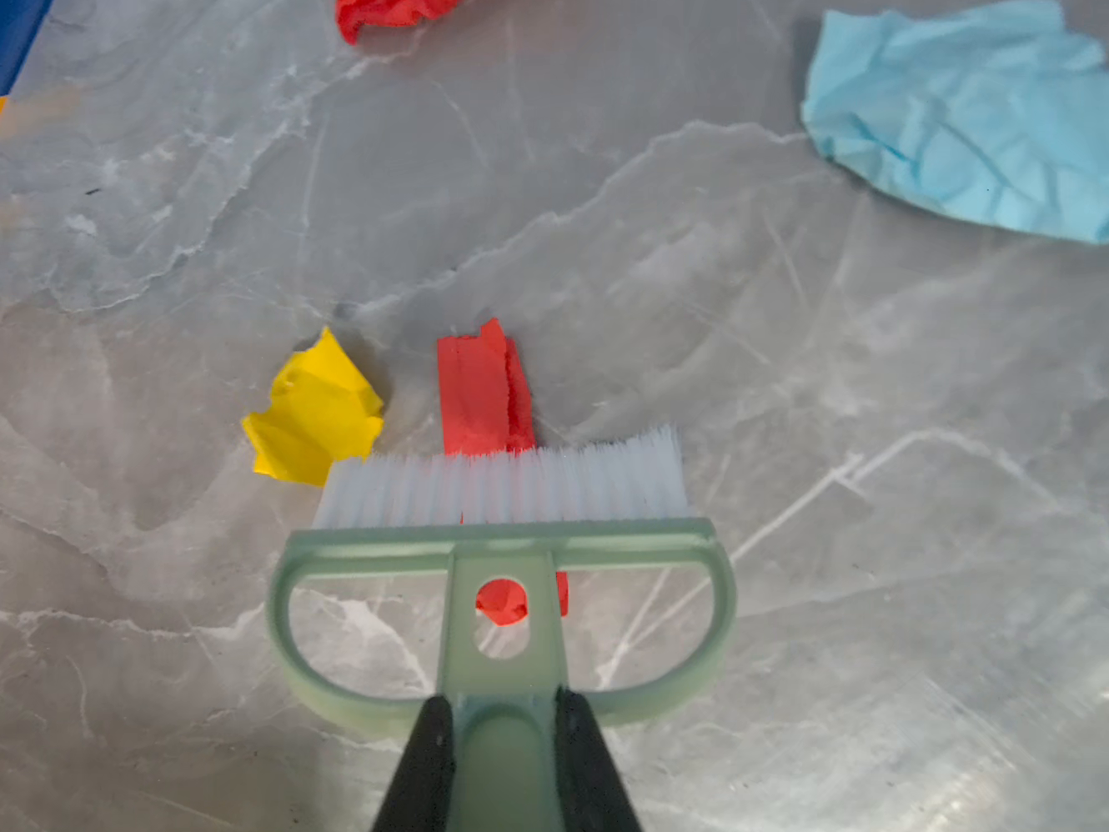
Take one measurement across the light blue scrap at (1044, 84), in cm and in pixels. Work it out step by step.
Actual size: about 5.7 cm
Endpoints: (1020, 230), (1058, 1)
Apparent size = sqrt((1058 - 1020)^2 + (230 - 1)^2) = 232 px
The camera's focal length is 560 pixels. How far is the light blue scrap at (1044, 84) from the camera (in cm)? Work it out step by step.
Distance from the camera = focal length * actual size / apparent size = 560 * 5.7 / 232 = 13.8 cm
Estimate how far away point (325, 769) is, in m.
0.221
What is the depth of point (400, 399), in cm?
21.1
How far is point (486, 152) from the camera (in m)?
0.199
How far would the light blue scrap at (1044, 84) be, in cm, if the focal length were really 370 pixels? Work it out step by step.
Distance from the camera = focal length * actual size / apparent size = 370 * 5.7 / 232 = 9.1 cm
